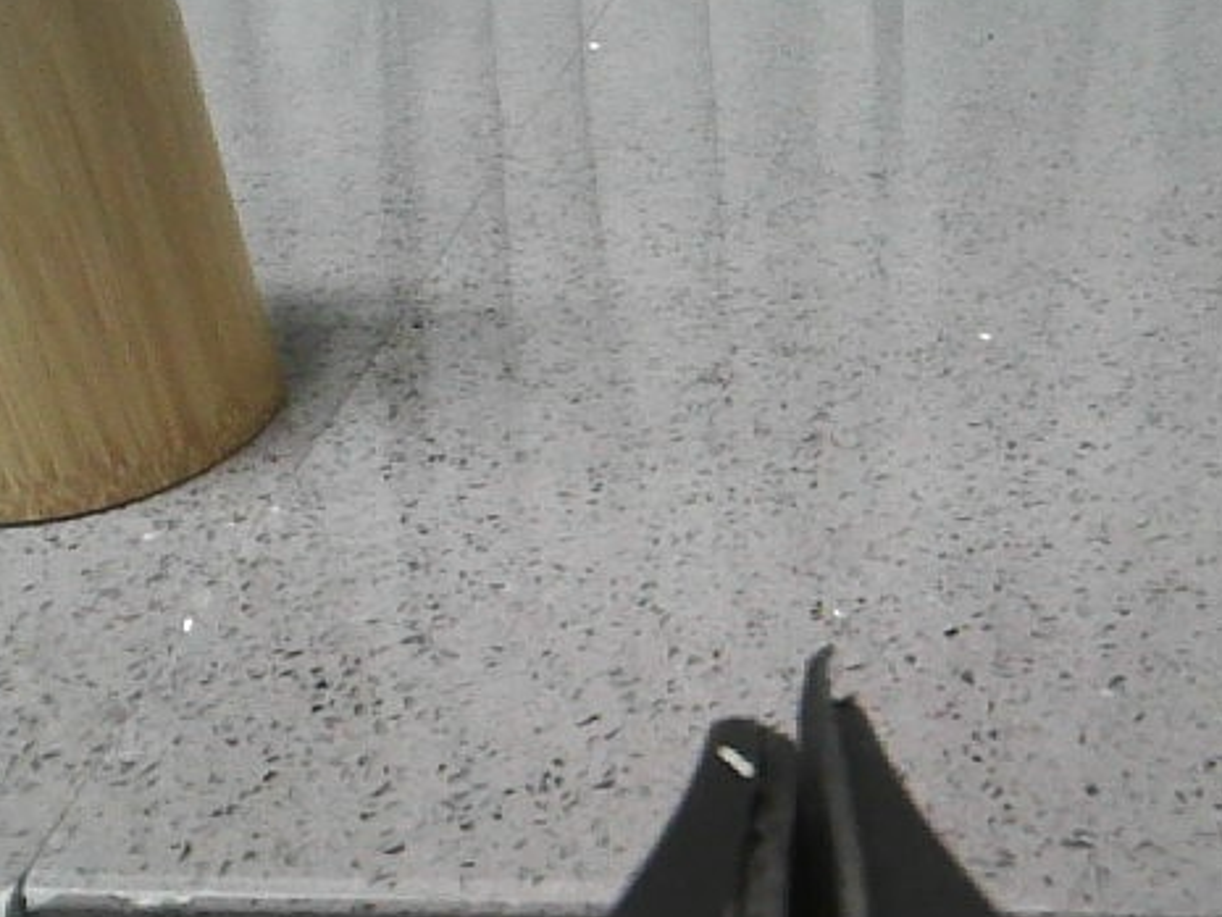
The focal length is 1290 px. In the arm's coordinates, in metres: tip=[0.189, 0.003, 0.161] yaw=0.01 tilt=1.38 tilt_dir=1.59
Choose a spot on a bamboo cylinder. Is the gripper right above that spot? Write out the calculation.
Bamboo cylinder: at (106, 358)
Going straight down, the gripper lands: below the image
Error right in the image ≈ -0.133 m
Error up in the image ≈ 0.142 m
Image right, in the arm's axes = (cos(yaw), sin(yaw)) = (cos(0.01), sin(0.01)) = (1.000, 0.010)
Image up, in the arm's axes = (-sin(yaw), cos(yaw)) = (-0.010, 1.000)
Move = error right × image right + error up × image up = -0.133 × (1.000, 0.010) + 0.142 × (-0.010, 1.000) = (-0.134, 0.141) m
Goal = tip + move = (0.189, 0.003) + (-0.134, 0.141) = (0.055, 0.144) m
Distance to move = √((-0.134)² + 0.141²) = 0.195 m
Lined up (within 0.02 m)? 0.195 ≥ 0.02, so no
